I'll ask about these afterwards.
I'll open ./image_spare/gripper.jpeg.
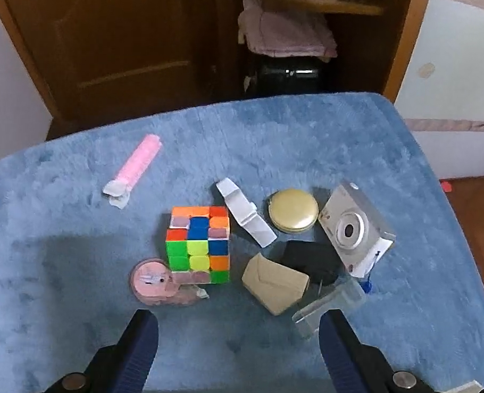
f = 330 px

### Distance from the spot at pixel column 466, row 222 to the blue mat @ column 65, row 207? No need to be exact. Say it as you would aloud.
One hundred thirty centimetres

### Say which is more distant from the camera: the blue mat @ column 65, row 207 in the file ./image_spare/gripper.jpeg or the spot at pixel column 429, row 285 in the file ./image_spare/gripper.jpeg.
The blue mat @ column 65, row 207 in the file ./image_spare/gripper.jpeg

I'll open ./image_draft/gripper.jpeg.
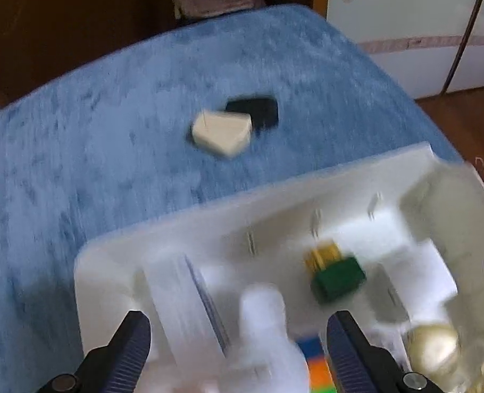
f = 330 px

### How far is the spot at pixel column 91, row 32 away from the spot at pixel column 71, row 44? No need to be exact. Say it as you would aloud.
Ten centimetres

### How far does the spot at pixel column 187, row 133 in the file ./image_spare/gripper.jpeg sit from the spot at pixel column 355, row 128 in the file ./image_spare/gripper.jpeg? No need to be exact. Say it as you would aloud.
Twenty-three centimetres

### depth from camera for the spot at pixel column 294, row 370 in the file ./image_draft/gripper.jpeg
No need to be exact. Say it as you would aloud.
Sixteen centimetres

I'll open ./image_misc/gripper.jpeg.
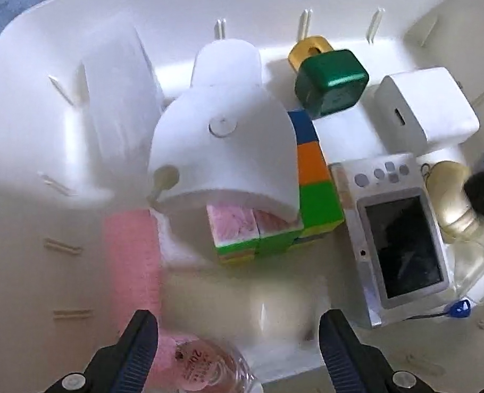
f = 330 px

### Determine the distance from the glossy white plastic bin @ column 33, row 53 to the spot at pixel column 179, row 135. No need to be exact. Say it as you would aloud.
Twelve centimetres

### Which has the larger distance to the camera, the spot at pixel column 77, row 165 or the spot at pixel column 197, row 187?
The spot at pixel column 77, row 165

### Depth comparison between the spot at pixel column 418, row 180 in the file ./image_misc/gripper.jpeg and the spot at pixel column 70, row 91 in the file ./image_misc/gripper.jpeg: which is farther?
The spot at pixel column 70, row 91 in the file ./image_misc/gripper.jpeg

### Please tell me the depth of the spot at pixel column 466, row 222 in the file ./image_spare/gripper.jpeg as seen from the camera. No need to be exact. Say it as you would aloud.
One hundred six centimetres

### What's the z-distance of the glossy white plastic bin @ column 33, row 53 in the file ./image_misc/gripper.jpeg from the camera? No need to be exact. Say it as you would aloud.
Fifteen centimetres

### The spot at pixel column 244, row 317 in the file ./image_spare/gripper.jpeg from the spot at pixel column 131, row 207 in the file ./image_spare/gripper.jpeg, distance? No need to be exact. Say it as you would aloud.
Eighteen centimetres

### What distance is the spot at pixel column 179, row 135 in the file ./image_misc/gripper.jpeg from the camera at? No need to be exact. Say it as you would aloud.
Eleven centimetres

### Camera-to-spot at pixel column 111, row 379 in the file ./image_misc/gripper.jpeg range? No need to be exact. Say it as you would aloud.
Seven centimetres

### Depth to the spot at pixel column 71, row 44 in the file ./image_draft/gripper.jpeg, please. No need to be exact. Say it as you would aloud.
One hundred fifteen centimetres

